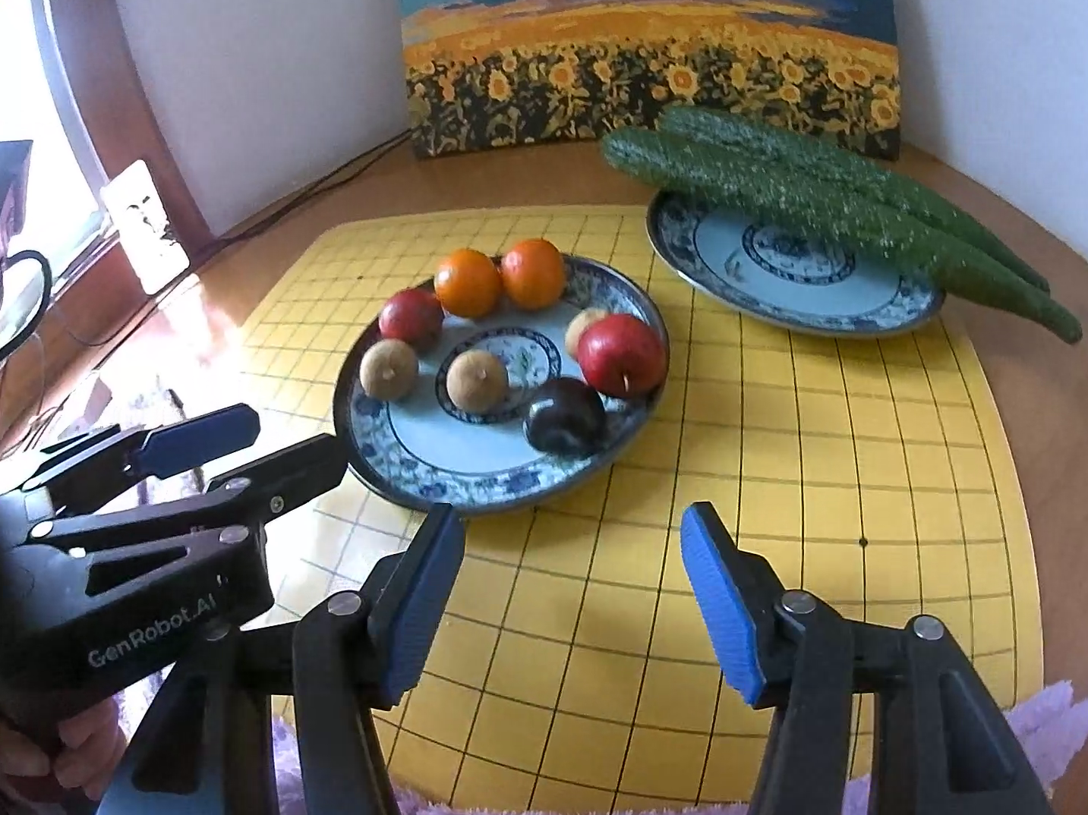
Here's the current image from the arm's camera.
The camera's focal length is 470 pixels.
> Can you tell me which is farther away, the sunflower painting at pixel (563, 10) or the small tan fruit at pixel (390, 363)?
The sunflower painting, it's more distant.
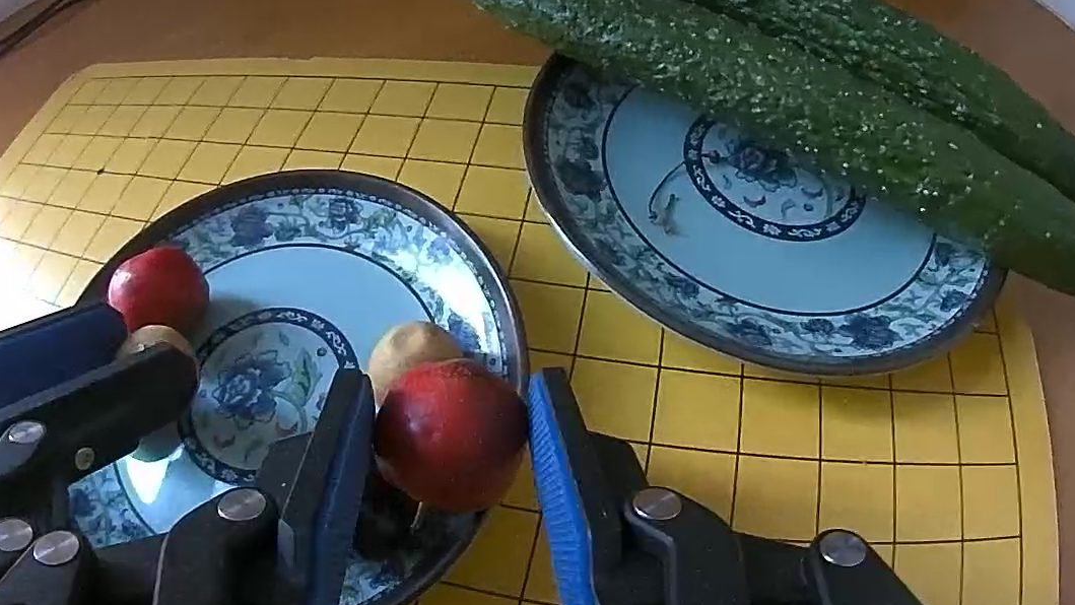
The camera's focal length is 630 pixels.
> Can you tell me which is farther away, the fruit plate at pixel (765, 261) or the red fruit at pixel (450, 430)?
The fruit plate, it's more distant.
